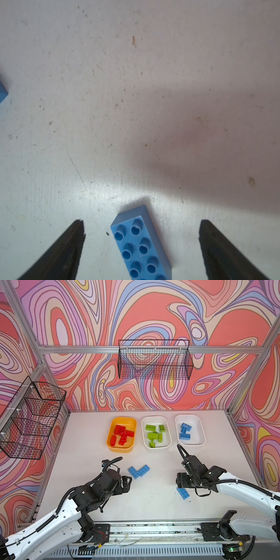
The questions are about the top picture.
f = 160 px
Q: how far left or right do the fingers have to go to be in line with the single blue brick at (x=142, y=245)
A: 0.003m right
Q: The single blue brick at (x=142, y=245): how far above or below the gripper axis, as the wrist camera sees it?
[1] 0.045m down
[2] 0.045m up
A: 1
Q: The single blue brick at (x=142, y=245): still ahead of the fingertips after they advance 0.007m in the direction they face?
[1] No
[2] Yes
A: 2
